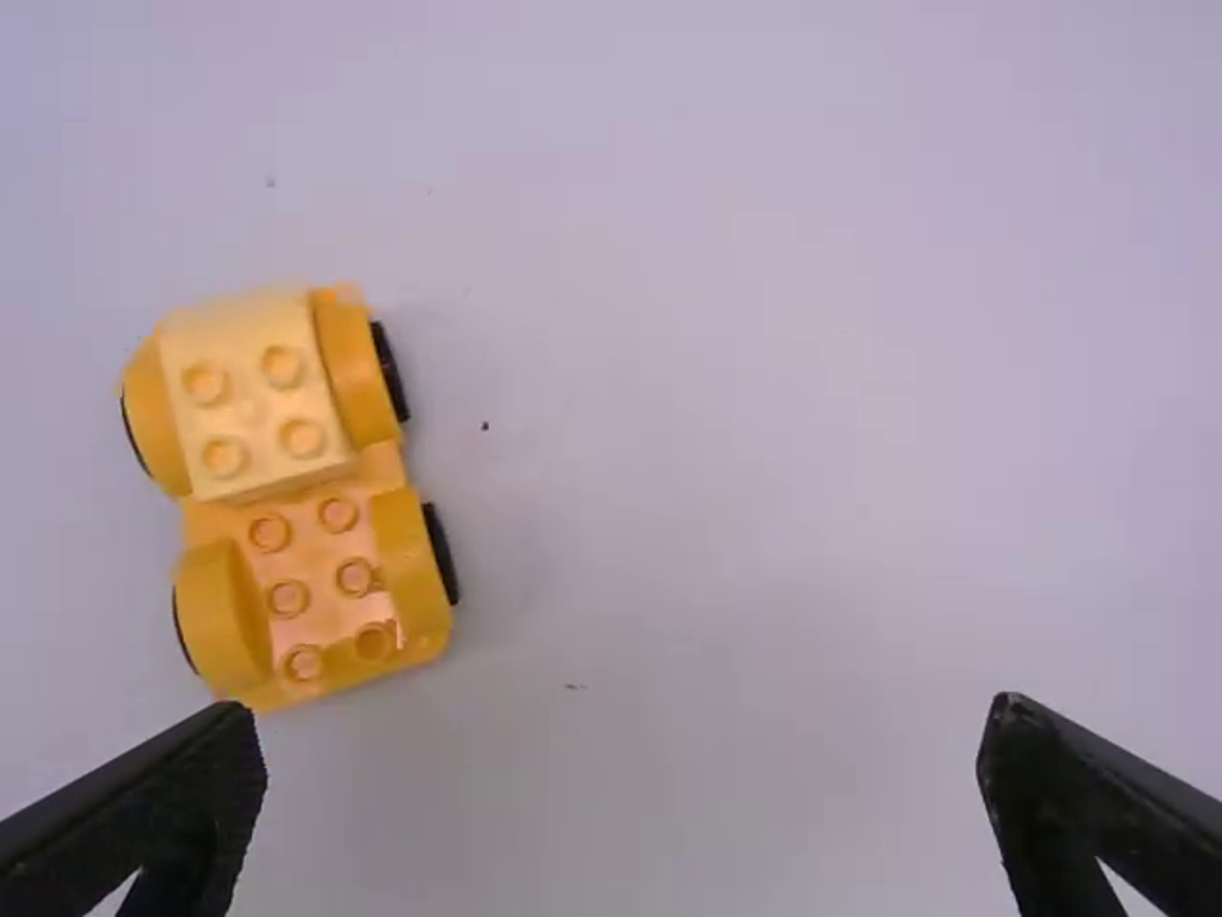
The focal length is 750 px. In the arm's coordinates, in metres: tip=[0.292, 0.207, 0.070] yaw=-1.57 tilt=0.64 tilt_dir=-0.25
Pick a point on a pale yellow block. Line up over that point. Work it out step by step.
Pale yellow block: at (256, 419)
Spot straight below the gripper: (547, 663)
Offset right in the picture ~ -0.066 m
Offset up in the picture ~ 0.055 m
Picture right, in the arm's axes = (cos(yaw), sin(yaw)) = (cos(-1.57), sin(-1.57)) = (0.001, -1.000)
Picture up, in the arm's axes = (-sin(yaw), cos(yaw)) = (1.000, 0.001)
Move = offset right * picture right + offset up * picture up = -0.066 * (0.001, -1.000) + 0.055 * (1.000, 0.001) = (0.055, 0.066) m
Target = tip + move = (0.292, 0.207) + (0.055, 0.066) = (0.347, 0.273) m
Distance to move = sqrt(0.055**2 + 0.066**2) = 0.086 m
Lined up before the move (within 0.02 m)? 0.086 >= 0.02, so no
